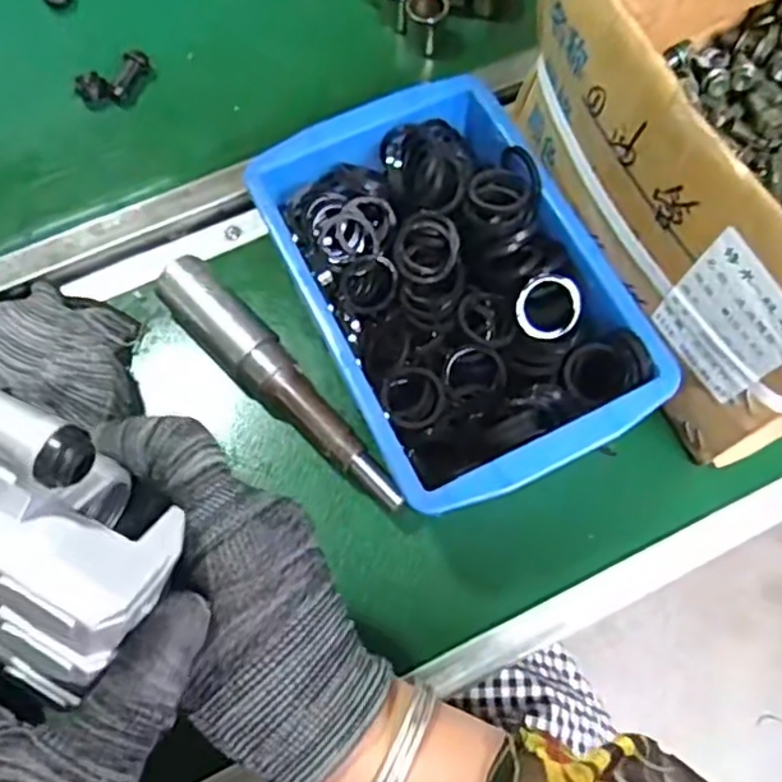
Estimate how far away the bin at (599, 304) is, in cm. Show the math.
Edges: (376, 99), (559, 468)
Actual size ≈ 21.0 cm
Apparent size = √((559 - 376)² + (468 - 99)²) = 412 px
Focal length ≈ 740 px
Distance = focal length · actual size / apparent size = 740 · 21.0 / 412 = 37.7 cm
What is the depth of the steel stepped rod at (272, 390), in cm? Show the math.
Edges: (166, 266), (400, 509)
Actual size ≈ 17.2 cm
Apparent size = √((400 - 166)² + (509 - 266)²) = 337 px
Distance = focal length · actual size / apparent size = 740 · 17.2 / 337 = 37.8 cm
